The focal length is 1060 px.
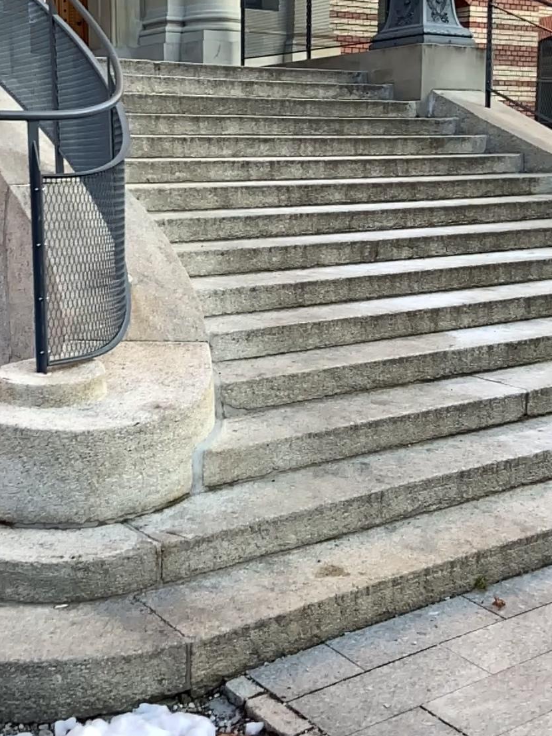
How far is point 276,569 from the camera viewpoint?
3463 millimetres

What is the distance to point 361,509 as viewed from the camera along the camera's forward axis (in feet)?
12.6

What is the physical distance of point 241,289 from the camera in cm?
495

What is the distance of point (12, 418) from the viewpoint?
3368 mm

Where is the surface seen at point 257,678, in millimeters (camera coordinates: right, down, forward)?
(-58, 897, 3138)

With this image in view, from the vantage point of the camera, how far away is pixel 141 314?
434 centimetres

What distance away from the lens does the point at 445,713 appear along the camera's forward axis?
2962 mm

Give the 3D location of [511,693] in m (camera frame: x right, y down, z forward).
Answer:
(0.65, 0.90, 3.07)

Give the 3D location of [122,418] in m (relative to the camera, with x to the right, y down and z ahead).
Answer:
(-0.51, 0.17, 3.50)

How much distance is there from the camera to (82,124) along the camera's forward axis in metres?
3.72

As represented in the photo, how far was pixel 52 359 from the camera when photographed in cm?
387

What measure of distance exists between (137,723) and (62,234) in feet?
5.59

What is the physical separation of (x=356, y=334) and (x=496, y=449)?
35.1 inches

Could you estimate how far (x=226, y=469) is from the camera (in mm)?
3857
